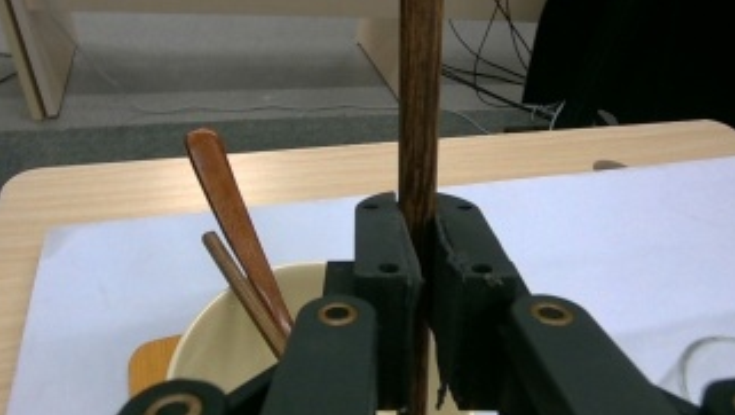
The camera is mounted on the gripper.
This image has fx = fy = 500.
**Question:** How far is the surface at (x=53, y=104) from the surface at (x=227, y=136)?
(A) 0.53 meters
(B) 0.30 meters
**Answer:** A

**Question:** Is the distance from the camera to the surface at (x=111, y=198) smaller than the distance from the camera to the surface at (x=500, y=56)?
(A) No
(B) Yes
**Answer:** B

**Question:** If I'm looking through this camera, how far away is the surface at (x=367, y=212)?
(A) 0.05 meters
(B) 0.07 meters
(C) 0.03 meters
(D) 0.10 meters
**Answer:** D

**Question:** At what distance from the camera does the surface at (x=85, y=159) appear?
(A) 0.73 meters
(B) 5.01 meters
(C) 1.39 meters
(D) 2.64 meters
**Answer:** C

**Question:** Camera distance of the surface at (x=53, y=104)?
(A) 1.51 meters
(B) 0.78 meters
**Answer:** A

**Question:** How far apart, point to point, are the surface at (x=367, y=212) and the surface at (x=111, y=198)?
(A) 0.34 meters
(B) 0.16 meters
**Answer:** A

